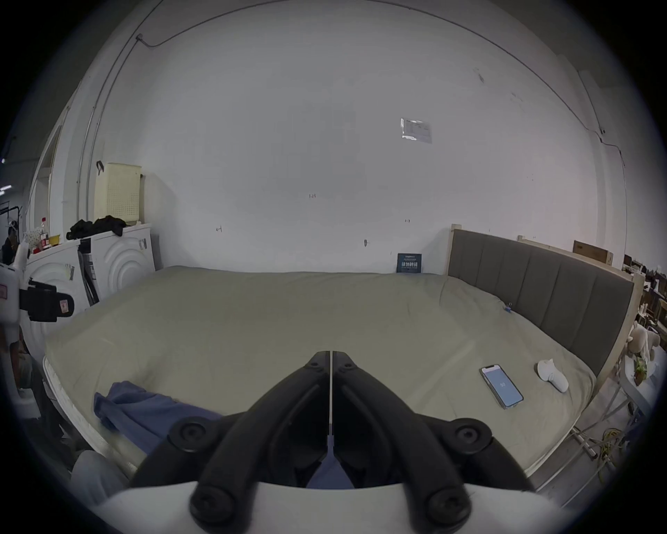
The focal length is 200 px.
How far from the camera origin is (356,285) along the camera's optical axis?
0.966 meters

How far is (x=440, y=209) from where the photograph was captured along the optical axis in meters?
1.169

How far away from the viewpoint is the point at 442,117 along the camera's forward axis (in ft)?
3.244

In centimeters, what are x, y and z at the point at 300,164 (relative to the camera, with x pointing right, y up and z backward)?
(-20.0, 62.2, -108.4)

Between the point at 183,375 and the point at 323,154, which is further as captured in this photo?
the point at 323,154

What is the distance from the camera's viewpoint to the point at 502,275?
0.674 m

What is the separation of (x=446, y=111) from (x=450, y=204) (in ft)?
2.352

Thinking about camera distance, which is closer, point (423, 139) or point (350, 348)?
point (350, 348)

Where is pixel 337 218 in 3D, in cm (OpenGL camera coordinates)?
(2.1, 29.7, -117.5)

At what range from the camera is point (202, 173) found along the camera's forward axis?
3.478 feet

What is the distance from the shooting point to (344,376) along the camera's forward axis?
3.09 inches

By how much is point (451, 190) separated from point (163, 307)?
1.736 meters

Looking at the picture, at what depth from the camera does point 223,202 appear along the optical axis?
1.122 meters

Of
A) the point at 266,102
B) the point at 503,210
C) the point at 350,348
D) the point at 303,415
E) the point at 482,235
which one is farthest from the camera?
the point at 503,210

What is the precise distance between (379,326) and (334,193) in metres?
0.842

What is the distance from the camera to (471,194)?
1137 millimetres

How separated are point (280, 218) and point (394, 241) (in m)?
0.728

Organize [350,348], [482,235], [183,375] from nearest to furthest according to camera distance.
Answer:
[183,375], [350,348], [482,235]

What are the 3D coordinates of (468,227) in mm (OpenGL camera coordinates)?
(971, 291, -1198)

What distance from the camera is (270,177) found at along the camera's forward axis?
1.096 m

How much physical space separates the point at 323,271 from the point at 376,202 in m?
0.547

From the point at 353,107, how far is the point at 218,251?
1.303 metres

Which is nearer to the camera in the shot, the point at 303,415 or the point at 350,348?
the point at 303,415
